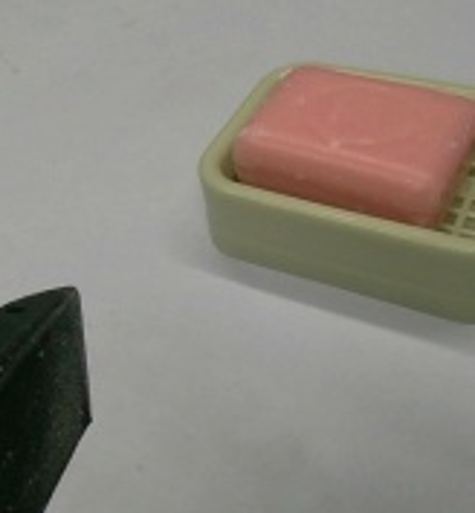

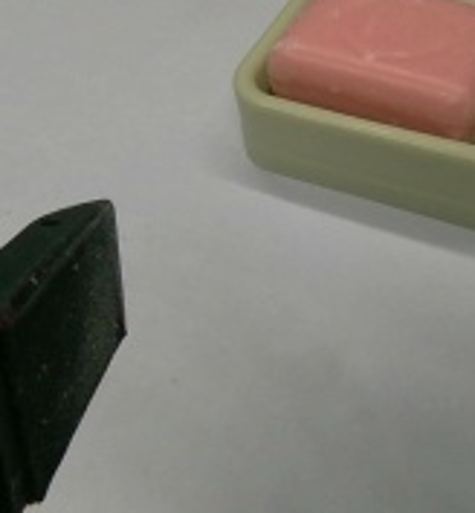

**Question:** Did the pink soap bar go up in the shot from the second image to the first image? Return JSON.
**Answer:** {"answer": "no"}

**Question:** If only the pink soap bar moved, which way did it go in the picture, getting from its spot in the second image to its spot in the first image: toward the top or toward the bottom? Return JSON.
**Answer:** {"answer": "toward the bottom"}

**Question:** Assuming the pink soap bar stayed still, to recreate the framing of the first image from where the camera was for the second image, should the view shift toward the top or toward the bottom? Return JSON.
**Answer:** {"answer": "toward the top"}

